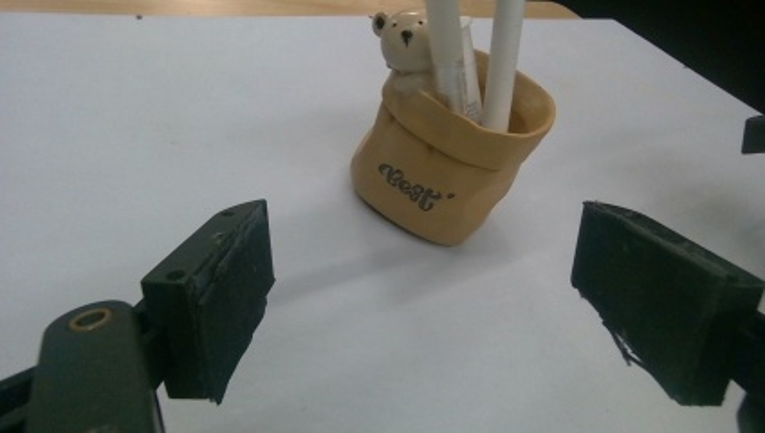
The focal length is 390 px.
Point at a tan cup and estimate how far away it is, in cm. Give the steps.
Position in the image: (433, 166)
Endpoints: (383, 97), (511, 184)
Size in pixels = √((511 − 383)² + (184 − 97)²) = 155 px
Physical size ≈ 7.2 cm
Distance = focal length × physical size / size in pixels = 390 × 7.2 / 155 = 18.1 cm
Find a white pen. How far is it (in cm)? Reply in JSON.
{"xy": [502, 78], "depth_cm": 17.8}
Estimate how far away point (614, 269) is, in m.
0.085
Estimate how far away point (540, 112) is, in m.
0.185
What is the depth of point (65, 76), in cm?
23.6
